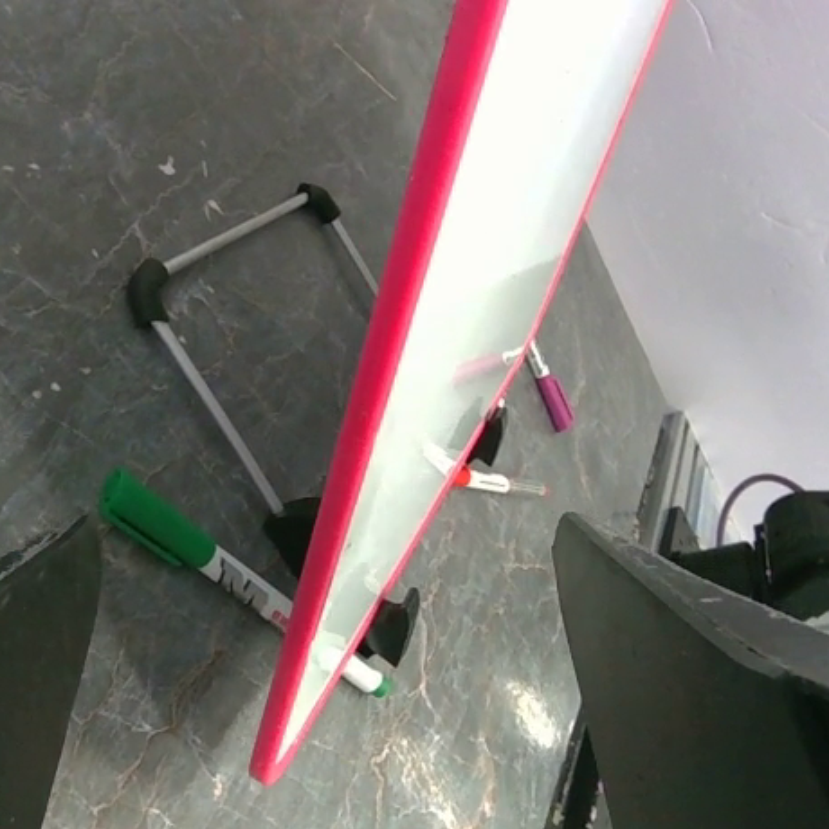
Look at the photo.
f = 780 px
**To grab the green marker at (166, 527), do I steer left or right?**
left

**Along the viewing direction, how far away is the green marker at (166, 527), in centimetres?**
24.4

